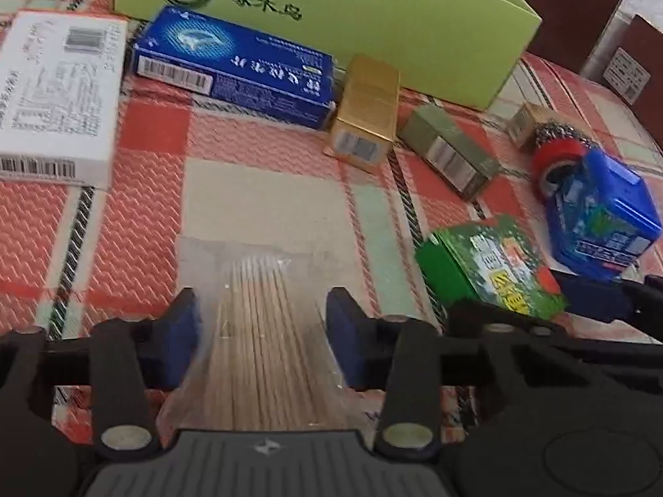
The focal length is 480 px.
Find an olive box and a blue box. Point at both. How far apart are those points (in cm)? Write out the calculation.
Olive box: pixel (450, 149), depth ≈ 25.4 cm
Blue box: pixel (234, 66), depth ≈ 25.0 cm
Offset across the image ≈ 12.8 cm
Depth offset = 25.4 - 25.0 = 0.4 cm
Total distance = √(offset across the image² + depth offset²) = √(12.8² + 0.4²) = 12.8 cm
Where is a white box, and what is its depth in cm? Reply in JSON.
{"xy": [48, 95], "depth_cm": 19.7}
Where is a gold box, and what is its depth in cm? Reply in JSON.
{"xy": [366, 114], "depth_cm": 24.2}
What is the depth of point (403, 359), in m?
0.08
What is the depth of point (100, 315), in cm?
15.6
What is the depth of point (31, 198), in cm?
18.1
